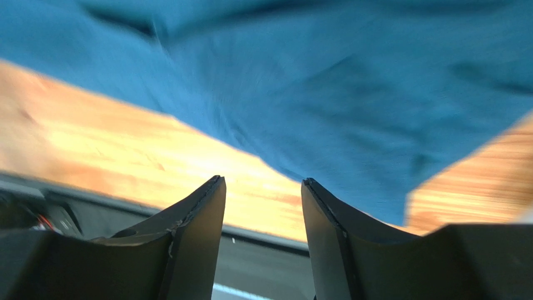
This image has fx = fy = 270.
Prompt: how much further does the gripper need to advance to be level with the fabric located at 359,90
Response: 75 mm

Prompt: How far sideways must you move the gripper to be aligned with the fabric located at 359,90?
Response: Right 71 mm

